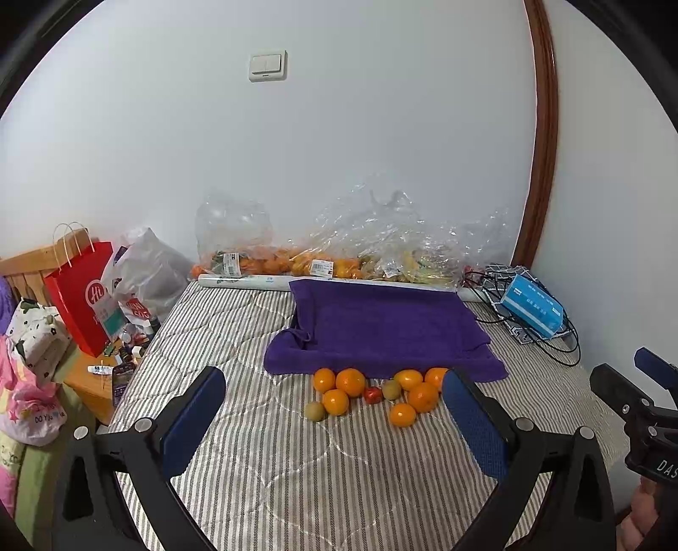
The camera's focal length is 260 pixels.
Between the purple towel located at x=382, y=326 and the white roll located at x=246, y=281, the one that comes first in depth is the purple towel.
The range from the camera to the striped bed located at x=297, y=466 is 248mm.
From the lens, the surface at x=428, y=463 is about 254mm away.
